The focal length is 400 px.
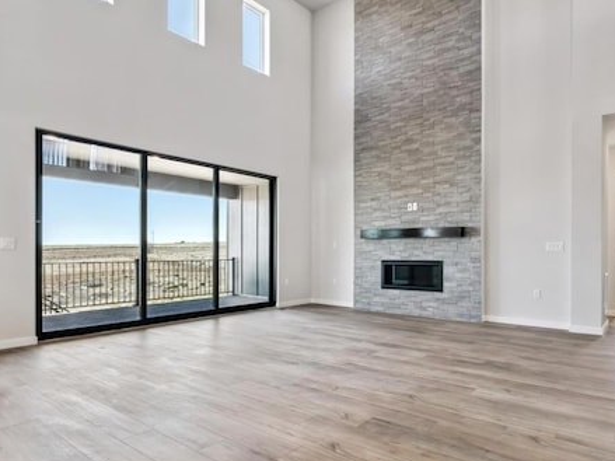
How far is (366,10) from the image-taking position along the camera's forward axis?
726 centimetres

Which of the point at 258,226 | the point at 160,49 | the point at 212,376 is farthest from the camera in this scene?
the point at 258,226

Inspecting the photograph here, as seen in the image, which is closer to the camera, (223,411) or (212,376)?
(223,411)

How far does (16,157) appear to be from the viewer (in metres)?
4.71

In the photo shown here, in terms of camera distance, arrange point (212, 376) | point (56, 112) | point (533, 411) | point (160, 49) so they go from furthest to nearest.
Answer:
point (160, 49) → point (56, 112) → point (212, 376) → point (533, 411)

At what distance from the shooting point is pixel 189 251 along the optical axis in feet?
21.6

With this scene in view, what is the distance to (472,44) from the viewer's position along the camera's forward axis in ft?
19.1

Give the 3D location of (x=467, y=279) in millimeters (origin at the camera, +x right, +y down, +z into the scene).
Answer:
(2378, 731, 5641)

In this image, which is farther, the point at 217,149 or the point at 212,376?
the point at 217,149

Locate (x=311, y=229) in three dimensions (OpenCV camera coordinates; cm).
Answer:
(12, -1, 800)

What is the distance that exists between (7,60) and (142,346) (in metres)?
3.29

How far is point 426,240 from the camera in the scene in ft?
20.1

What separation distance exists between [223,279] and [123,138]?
9.08 ft

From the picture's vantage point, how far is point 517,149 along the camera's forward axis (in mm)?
5417

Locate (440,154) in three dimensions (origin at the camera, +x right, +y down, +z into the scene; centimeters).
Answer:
(209, -117, 608)

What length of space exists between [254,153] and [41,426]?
5.24 m

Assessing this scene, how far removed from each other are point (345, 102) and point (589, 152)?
4.27 meters

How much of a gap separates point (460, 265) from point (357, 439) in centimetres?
423

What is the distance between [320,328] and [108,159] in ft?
11.4

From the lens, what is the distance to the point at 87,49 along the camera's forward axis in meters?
5.22

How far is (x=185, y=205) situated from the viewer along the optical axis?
6.35 meters

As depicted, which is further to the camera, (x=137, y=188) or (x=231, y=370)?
(x=137, y=188)

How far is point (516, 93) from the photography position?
18.0ft
